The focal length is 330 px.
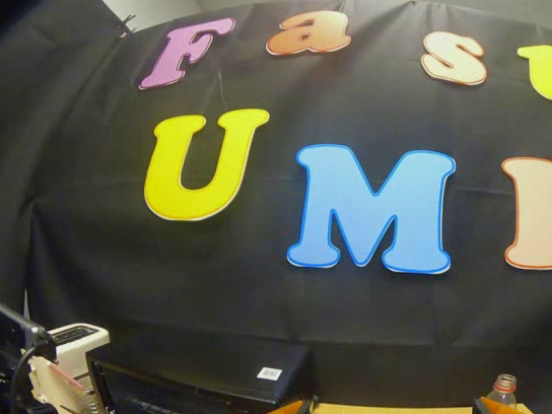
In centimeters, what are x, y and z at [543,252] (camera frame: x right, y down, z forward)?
(54.8, 8.5, 50.3)

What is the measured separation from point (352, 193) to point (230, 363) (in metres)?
0.428

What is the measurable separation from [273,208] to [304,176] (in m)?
0.102

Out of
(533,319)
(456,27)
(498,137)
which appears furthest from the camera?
(456,27)

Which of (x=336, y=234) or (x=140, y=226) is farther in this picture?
(x=140, y=226)

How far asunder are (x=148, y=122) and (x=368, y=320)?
2.720 ft

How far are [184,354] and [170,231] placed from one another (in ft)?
1.215

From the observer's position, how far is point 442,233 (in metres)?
0.582

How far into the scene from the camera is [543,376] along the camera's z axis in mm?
419

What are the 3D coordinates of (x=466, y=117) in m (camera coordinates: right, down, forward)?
(0.415, -0.262, 0.646)

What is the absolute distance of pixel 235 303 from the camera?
66.6 centimetres

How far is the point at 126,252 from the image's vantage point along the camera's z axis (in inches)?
30.80

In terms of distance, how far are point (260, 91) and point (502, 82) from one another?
62.9cm

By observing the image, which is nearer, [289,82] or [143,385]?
[143,385]

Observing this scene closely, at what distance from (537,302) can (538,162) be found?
37.3cm

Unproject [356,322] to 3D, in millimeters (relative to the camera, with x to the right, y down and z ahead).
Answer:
(150, 254, 581)

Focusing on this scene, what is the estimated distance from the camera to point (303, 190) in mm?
689

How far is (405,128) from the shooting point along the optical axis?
0.671 m

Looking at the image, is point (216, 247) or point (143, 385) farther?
point (216, 247)

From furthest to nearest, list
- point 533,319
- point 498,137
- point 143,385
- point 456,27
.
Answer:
point 456,27
point 498,137
point 533,319
point 143,385

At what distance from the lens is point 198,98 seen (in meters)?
0.855

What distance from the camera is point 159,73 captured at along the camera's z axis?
0.922m

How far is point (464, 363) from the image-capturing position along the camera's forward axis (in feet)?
1.620
